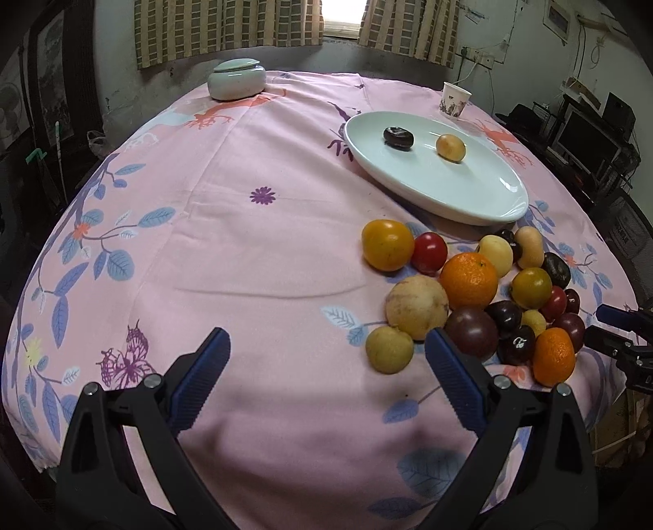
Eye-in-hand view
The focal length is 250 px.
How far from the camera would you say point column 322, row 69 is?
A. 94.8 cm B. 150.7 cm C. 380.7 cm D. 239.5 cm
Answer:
A. 94.8 cm
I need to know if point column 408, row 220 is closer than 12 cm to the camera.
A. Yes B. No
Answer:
B. No
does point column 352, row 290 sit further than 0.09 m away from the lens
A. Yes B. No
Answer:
A. Yes
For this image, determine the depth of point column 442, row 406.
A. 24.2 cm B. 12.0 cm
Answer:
B. 12.0 cm
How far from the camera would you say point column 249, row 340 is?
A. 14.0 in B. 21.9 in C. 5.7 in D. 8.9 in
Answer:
C. 5.7 in
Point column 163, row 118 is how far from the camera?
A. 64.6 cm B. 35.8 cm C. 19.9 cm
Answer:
B. 35.8 cm
